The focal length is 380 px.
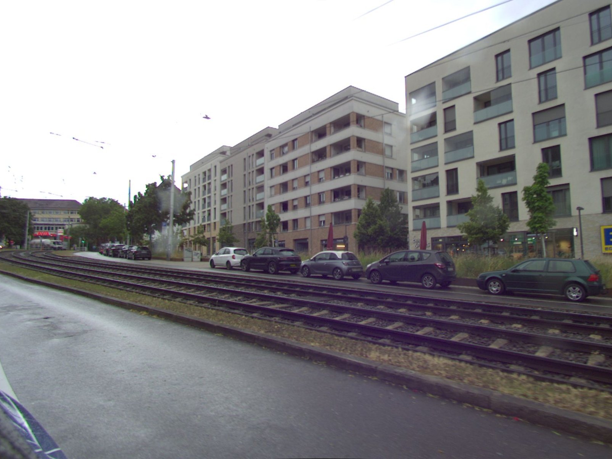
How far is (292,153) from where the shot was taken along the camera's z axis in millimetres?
56039

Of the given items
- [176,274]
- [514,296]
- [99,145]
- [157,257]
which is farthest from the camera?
[157,257]

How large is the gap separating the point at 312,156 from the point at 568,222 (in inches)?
1298

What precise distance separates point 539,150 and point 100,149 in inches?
1134

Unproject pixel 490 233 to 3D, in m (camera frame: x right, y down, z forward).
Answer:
(11.18, 0.24, 22.56)

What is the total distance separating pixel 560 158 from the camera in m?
26.7

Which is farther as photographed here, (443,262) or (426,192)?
(426,192)

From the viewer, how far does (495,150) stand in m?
30.8

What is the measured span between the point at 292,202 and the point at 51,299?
152 feet

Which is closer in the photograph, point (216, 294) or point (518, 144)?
point (216, 294)

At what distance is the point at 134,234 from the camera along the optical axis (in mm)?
55763

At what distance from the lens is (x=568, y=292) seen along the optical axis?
12.3 meters

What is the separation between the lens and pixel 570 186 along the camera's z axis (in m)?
26.1

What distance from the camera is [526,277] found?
13.2 metres

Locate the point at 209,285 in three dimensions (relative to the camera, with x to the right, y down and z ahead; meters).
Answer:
(-3.61, 2.06, 14.53)

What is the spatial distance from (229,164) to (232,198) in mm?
6703

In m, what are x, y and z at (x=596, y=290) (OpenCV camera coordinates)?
(9.37, 1.93, 11.90)

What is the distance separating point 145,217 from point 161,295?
3637 cm

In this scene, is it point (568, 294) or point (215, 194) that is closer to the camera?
point (568, 294)

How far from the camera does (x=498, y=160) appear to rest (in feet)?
103

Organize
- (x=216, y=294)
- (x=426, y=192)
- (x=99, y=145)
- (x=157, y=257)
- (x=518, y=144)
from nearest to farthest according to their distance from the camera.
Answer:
(x=216, y=294)
(x=99, y=145)
(x=518, y=144)
(x=426, y=192)
(x=157, y=257)

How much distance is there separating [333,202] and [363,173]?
17.5 ft

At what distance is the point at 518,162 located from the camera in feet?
95.8
